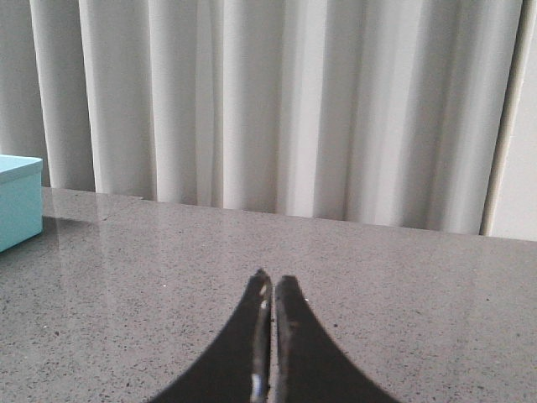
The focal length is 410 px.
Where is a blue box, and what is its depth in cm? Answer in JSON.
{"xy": [21, 203], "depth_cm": 52.5}
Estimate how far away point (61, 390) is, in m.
0.306
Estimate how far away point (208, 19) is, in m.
0.654
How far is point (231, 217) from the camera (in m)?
0.662
